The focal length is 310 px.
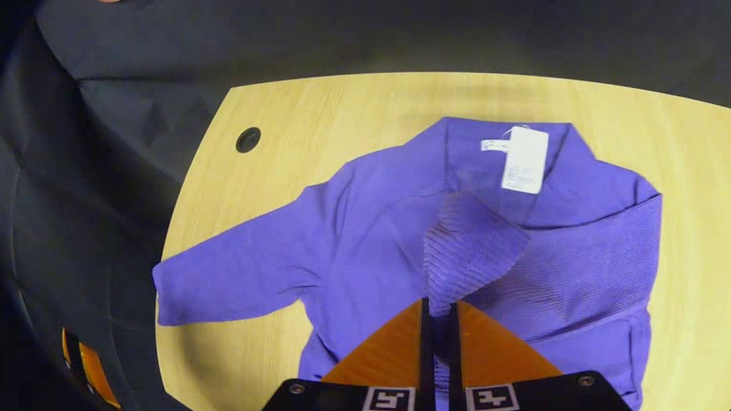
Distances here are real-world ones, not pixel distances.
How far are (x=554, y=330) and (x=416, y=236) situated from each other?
182 mm

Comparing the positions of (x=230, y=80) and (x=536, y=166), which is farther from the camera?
(x=230, y=80)

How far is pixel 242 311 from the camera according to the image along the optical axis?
0.36m

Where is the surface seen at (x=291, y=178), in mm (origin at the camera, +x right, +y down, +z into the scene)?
(-106, -41, 420)

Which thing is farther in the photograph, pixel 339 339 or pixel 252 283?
pixel 252 283

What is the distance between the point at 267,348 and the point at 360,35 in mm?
465

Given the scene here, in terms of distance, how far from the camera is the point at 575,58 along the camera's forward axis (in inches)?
11.12

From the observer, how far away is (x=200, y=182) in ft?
1.57

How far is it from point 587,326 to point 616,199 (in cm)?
17.3

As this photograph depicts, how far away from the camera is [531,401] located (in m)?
0.06

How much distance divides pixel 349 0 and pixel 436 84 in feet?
0.67

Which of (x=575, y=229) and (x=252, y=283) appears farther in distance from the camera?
(x=252, y=283)

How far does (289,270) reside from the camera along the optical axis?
0.36 meters

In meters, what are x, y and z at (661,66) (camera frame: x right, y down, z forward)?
(0.382, -0.209, 0.216)

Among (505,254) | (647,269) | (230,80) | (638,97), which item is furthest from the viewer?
(230,80)

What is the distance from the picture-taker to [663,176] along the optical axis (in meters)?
0.25

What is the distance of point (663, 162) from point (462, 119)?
0.973ft

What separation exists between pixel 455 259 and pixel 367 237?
0.20 meters

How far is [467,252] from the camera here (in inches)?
5.40

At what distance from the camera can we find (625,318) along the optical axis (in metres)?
0.20

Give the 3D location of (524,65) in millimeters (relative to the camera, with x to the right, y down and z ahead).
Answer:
(213, -222, 341)

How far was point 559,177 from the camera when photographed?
0.974 feet

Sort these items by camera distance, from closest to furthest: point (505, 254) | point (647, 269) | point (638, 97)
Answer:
point (505, 254) → point (647, 269) → point (638, 97)
